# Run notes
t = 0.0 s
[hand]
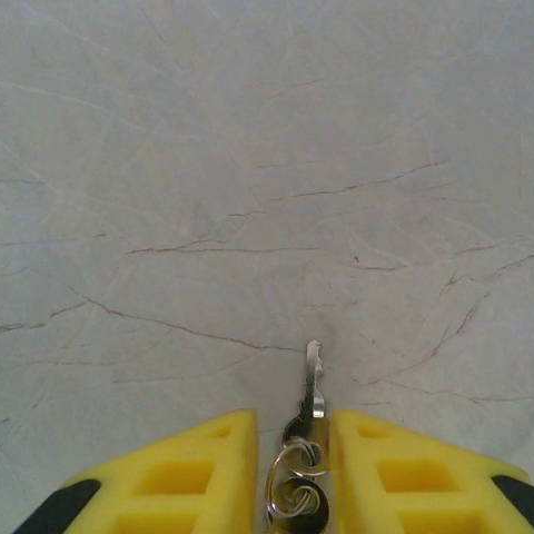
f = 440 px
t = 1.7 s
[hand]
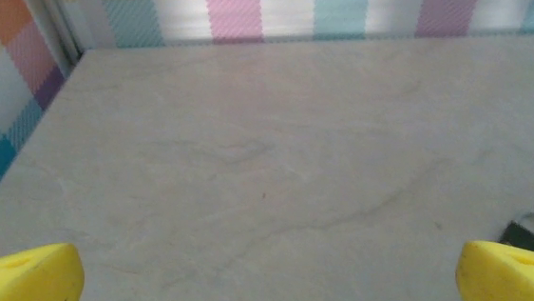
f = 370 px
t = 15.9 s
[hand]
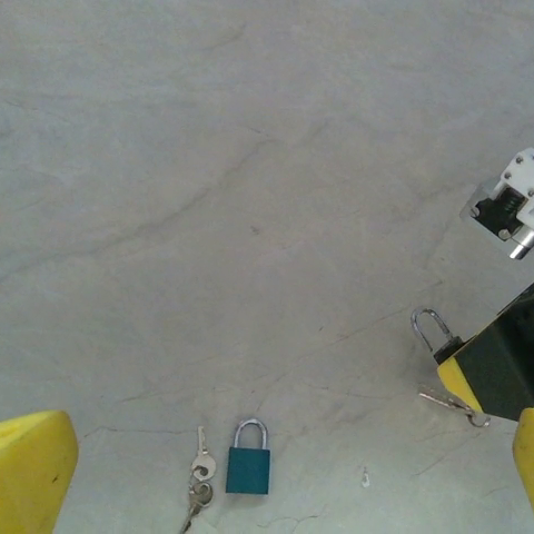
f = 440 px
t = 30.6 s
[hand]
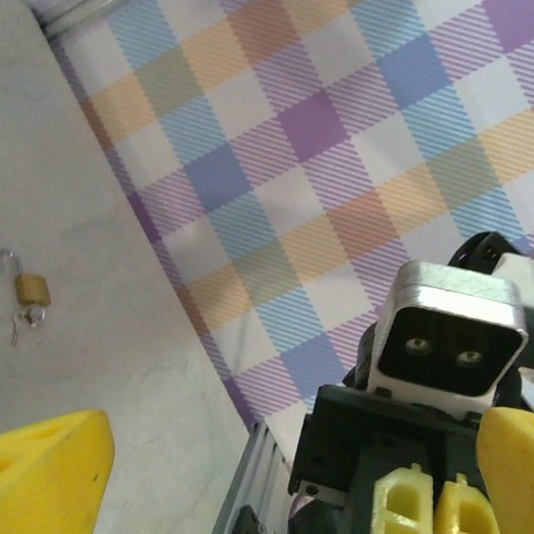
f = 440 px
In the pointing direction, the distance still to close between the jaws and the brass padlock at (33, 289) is 24.2 centimetres.
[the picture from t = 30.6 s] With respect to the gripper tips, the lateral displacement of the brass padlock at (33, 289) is 21.0 centimetres left.
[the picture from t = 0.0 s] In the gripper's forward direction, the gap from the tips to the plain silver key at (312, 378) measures 1.5 centimetres.
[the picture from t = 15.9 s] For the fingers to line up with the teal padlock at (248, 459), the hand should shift 2.5 centimetres left.
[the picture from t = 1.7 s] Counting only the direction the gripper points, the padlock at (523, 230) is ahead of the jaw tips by 20.0 centimetres.
